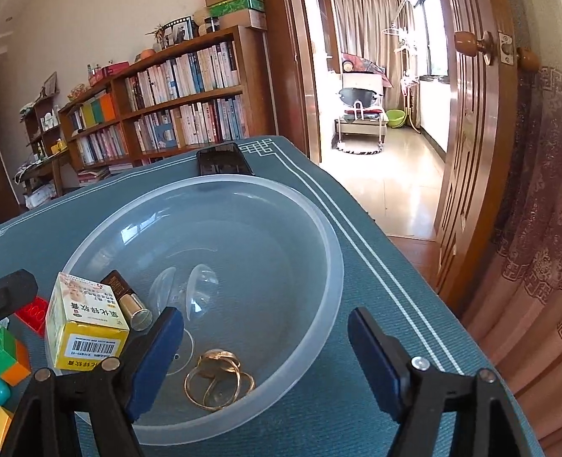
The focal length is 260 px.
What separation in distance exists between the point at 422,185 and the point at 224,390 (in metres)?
2.307

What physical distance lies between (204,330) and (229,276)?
48mm

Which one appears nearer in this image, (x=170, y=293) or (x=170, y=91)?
(x=170, y=293)

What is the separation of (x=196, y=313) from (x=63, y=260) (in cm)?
22.4

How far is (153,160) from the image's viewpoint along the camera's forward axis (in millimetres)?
1329

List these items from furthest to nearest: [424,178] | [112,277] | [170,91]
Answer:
[424,178] → [170,91] → [112,277]

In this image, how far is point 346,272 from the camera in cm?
19.6

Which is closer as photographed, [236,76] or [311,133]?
[236,76]

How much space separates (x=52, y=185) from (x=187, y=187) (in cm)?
298.1

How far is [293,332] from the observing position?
14.2cm

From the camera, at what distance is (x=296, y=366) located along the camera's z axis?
0.101 m

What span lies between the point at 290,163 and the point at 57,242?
0.371 metres

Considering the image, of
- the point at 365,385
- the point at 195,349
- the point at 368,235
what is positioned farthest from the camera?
the point at 368,235

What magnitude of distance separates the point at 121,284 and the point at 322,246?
0.146 m

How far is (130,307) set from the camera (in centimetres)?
14.9

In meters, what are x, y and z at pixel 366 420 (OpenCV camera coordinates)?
(0.046, 0.098, 0.103)

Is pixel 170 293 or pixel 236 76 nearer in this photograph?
pixel 170 293

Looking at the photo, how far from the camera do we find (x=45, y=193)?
6.255ft

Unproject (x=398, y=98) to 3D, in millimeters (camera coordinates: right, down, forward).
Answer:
(2019, -2225, 3723)

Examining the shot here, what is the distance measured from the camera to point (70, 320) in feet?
0.317

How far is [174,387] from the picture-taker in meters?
0.121

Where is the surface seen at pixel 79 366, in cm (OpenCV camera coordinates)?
(-11.9, 8.1, 10.4)

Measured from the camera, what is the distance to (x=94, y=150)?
1.471m
